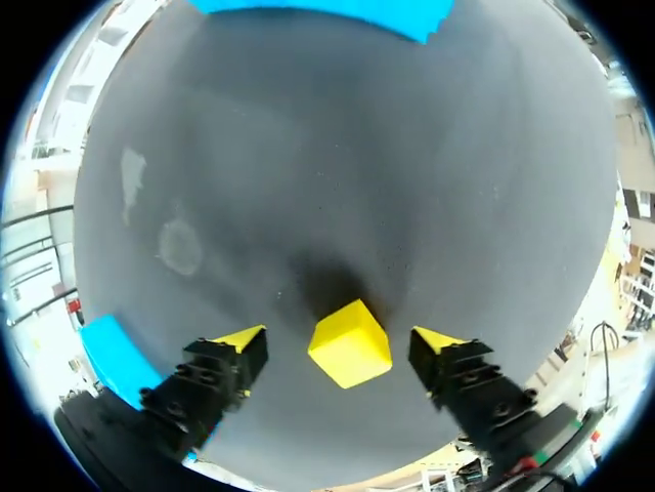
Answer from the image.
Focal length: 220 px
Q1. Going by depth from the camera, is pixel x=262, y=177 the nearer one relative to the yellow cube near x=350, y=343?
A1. no

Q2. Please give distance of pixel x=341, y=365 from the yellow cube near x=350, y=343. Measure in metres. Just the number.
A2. 0.014

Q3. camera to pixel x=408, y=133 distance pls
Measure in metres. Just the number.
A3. 0.099

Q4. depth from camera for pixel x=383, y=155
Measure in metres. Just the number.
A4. 0.103

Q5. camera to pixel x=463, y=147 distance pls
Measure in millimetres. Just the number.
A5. 97

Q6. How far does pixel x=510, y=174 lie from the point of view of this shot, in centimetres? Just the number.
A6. 9.6

